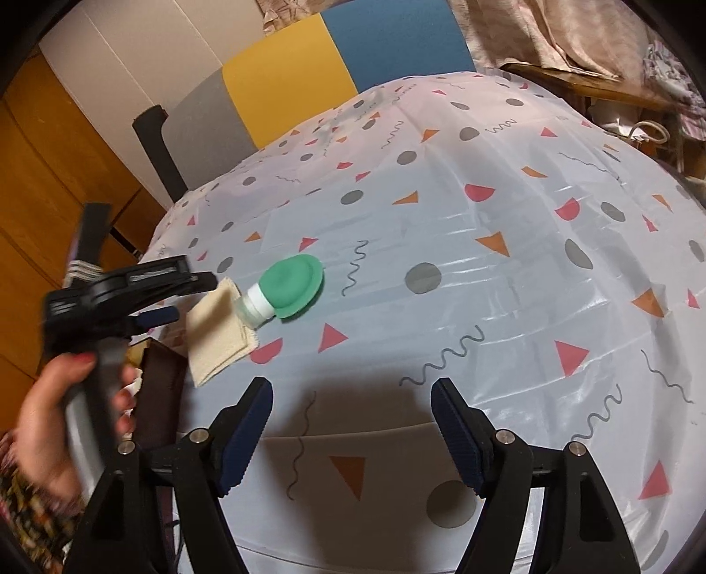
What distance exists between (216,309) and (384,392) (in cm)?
20.2

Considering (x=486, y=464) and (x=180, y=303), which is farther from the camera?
(x=180, y=303)

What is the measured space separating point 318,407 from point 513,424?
0.450 feet

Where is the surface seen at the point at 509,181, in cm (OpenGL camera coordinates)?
(15.9, 12.7, -21.7)

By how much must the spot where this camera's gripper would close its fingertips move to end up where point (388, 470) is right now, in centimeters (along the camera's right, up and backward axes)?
(2.2, -6.6, -2.1)

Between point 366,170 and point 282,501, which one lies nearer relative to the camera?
point 282,501

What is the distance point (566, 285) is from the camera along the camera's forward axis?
0.158 m

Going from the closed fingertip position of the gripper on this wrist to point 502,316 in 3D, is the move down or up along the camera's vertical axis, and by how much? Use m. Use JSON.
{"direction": "up", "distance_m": 0.031}

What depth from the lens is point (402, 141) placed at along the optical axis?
34.9 cm

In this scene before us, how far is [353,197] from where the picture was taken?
1.073 ft

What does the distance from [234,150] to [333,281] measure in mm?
833

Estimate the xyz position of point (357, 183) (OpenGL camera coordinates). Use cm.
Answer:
(0.9, 17.1, -34.5)

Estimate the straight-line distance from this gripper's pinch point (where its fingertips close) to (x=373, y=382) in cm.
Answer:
6.4

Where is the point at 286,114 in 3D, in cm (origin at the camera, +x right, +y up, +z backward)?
(-20.5, 61.1, -67.8)

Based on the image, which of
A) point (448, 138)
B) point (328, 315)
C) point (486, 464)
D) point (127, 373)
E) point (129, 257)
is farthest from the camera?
point (129, 257)

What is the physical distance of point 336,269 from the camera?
26.5cm

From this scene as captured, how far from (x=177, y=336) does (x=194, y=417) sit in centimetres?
13.4

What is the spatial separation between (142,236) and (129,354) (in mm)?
1224

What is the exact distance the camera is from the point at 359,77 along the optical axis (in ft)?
1.887

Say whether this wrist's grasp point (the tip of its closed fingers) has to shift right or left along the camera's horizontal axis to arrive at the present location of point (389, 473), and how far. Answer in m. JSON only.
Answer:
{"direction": "right", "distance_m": 0.023}

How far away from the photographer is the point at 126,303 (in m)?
0.147

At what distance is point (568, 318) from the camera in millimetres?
148

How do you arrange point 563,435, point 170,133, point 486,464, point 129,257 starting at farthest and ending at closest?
point 129,257, point 170,133, point 563,435, point 486,464

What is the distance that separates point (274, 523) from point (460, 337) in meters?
0.195

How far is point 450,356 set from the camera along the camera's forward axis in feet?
0.581

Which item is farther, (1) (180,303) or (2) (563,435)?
(1) (180,303)

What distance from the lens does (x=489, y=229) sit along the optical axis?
217mm
